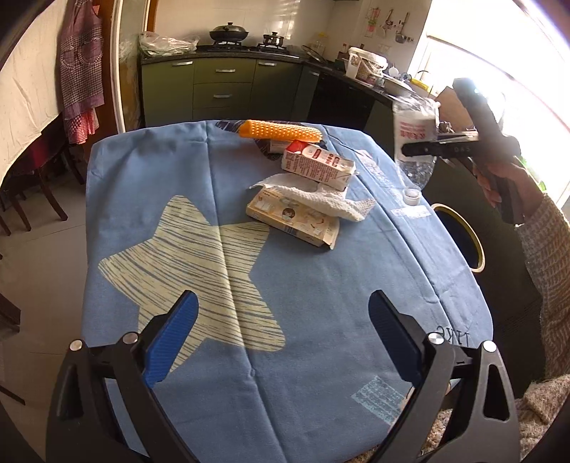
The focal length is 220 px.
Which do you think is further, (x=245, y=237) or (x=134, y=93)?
(x=134, y=93)

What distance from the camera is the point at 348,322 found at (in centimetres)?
21.0

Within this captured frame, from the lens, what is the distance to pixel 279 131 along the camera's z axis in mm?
337

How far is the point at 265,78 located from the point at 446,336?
1868mm

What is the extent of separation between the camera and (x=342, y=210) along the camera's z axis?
273 millimetres

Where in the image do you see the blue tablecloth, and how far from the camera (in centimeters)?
[321, 302], 22.0 centimeters

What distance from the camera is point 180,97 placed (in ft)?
4.247

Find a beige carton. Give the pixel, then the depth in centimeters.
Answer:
(292,220), 26.5 centimeters

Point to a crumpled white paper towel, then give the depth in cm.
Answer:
(321, 199), 27.5 cm

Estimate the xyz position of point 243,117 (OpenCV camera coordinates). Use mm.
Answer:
(-334, -985, 1656)

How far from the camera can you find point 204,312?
19.0 cm

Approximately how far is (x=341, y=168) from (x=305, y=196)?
104 millimetres

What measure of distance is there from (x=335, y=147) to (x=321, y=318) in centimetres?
36.2

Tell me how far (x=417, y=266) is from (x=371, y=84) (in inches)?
50.20

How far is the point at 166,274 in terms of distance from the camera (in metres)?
0.204

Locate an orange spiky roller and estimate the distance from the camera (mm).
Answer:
[279,131], 337 mm

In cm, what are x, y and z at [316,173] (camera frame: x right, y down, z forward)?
(5.4, -9.6, 33.9)

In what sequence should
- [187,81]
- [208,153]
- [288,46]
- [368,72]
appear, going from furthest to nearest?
[288,46]
[187,81]
[368,72]
[208,153]

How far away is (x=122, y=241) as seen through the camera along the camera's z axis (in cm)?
21.3

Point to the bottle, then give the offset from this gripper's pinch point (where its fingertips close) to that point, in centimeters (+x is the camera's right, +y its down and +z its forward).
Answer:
(415, 139), offset (17.5, -16.0, 10.1)

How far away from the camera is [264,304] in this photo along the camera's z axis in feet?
0.681

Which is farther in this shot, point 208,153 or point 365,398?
point 208,153
